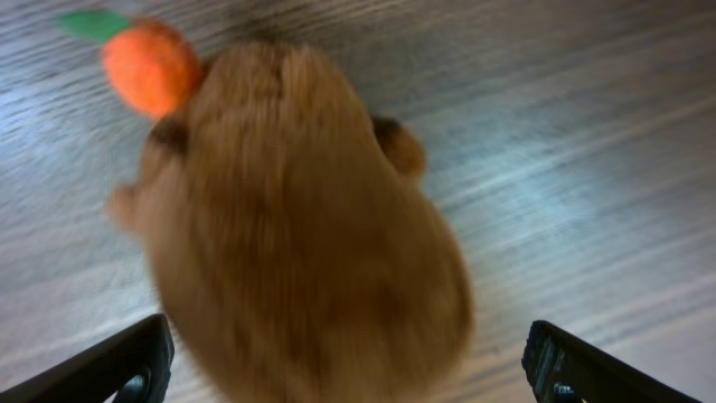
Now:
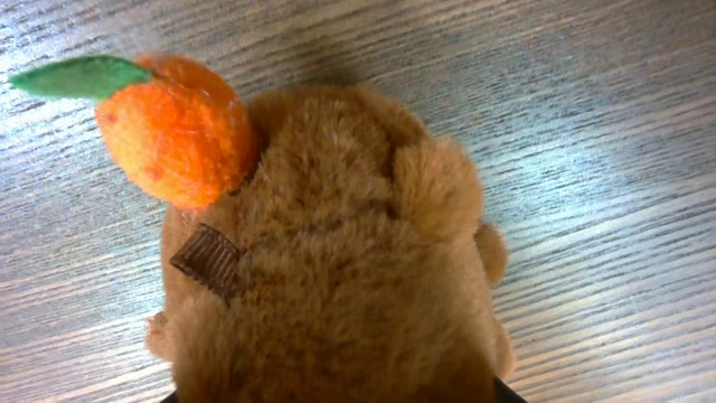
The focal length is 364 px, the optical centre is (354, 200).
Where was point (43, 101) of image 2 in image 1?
[57, 71]
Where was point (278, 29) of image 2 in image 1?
[241, 20]
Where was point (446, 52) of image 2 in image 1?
[366, 38]
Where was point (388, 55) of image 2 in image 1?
[323, 40]
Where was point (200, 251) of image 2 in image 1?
moved
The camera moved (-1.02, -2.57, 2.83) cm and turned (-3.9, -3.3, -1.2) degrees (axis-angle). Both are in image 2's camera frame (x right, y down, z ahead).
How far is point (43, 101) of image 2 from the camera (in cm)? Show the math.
Same point in image 1: (57, 71)
Lens distortion: small
Without the rotation = (57, 71) rotated by (3.9, 3.3, 1.2) degrees = (86, 43)
Parallax in y = 43 - 101 = -58 px
Pixels from centre = 43 - 200 = -157 px
Depth = (focal length × move down - pixels from centre × move ahead) / parallax = (364 × (-2.57) - (-157) × 2.83) / (-58) = (-935.48 - (-444.31)) / (-58) = -491.17 / (-58) = 8.5 cm
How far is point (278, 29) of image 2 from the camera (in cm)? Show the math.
Same point in image 1: (241, 20)
Lens distortion: small
Without the rotation = (241, 20) rotated by (3.9, 3.3, 1.2) degrees = (264, -11)
Parallax in y = -11 - 29 = -40 px
Pixels from centre = -11 - 200 = -211 px
Depth = (focal length × move down - pixels from centre × move ahead) / parallax = (364 × (-2.57) - (-211) × 2.83) / (-40) = (-935.48 - (-597.13)) / (-40) = -338.35 / (-40) = 8.5 cm
